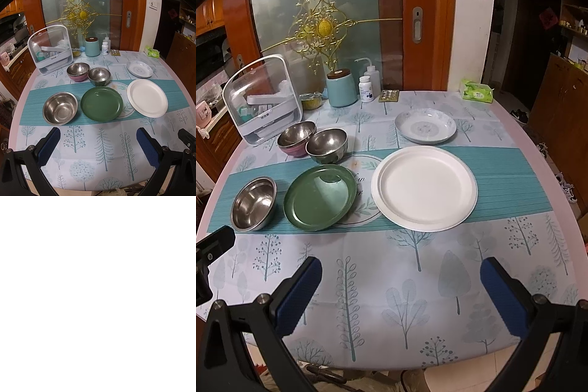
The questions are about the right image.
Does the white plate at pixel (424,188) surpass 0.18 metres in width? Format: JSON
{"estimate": true}

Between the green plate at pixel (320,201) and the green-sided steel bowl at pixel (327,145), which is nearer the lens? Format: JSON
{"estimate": "green plate"}

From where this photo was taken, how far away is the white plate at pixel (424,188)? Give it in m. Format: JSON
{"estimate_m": 0.403}

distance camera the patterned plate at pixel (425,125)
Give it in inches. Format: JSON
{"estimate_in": 20.9}

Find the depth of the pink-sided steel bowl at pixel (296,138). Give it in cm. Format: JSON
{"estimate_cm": 46.3}

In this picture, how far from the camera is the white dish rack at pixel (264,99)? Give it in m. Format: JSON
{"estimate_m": 0.423}

